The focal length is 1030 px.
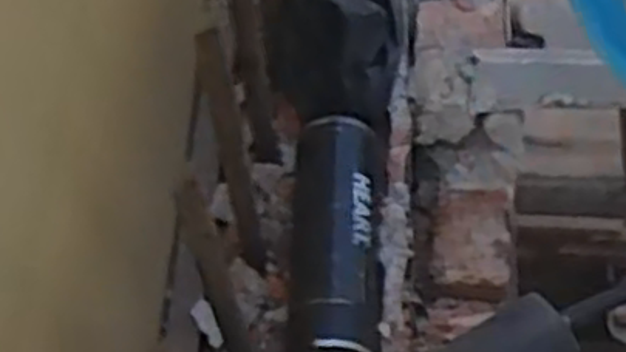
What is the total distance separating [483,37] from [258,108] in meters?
0.232

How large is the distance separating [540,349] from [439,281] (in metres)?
0.182

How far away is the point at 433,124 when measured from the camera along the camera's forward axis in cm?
91.6

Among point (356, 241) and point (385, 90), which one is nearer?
point (356, 241)

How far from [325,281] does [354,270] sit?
0.030 metres

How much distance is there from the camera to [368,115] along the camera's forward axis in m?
0.927

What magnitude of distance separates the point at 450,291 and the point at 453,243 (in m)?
0.042

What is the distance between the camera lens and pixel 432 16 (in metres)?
1.043

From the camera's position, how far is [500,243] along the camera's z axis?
89.0cm

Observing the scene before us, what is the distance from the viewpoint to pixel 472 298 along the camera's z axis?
0.893m

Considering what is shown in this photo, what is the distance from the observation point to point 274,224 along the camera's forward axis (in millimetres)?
931

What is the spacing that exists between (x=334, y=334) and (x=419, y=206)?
243mm

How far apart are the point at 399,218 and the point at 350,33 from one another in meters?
0.169

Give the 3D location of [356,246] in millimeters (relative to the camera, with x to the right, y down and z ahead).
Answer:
(35, 56, 822)

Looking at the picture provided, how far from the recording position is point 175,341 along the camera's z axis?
0.889 m

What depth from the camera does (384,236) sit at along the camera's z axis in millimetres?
849

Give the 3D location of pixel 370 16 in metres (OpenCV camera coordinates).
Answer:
(0.050, -0.138, 0.906)

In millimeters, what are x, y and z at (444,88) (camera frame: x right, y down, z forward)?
(115, -76, 907)

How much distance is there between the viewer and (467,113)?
909 mm
